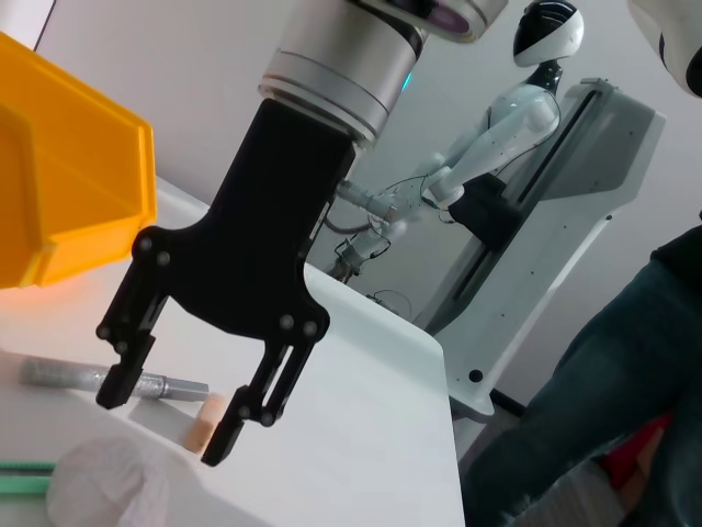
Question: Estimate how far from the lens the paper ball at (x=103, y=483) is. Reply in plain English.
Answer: Seen from the camera, the paper ball at (x=103, y=483) lies at a depth of 11.1 in.

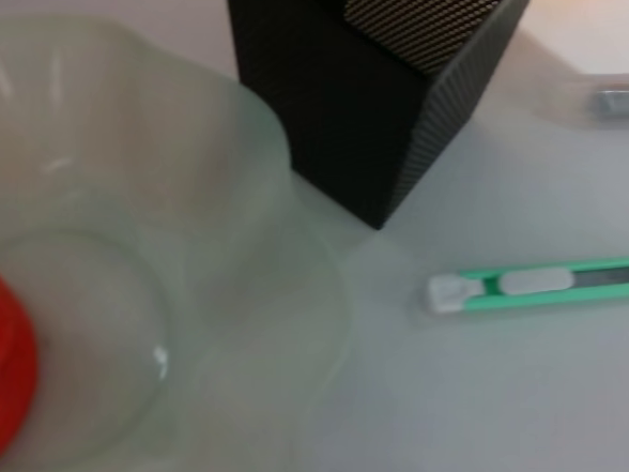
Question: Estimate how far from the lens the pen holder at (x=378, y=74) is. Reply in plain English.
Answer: Seen from the camera, the pen holder at (x=378, y=74) lies at a depth of 7.3 in.

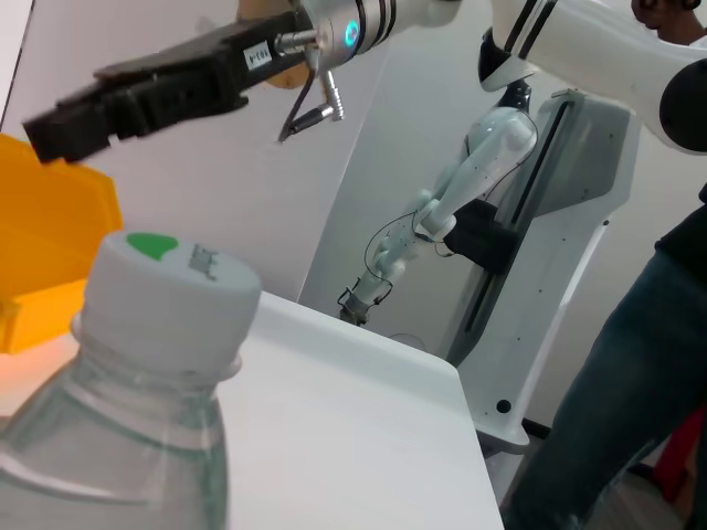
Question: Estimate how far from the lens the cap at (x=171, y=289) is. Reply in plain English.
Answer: Seen from the camera, the cap at (x=171, y=289) lies at a depth of 4.7 in.

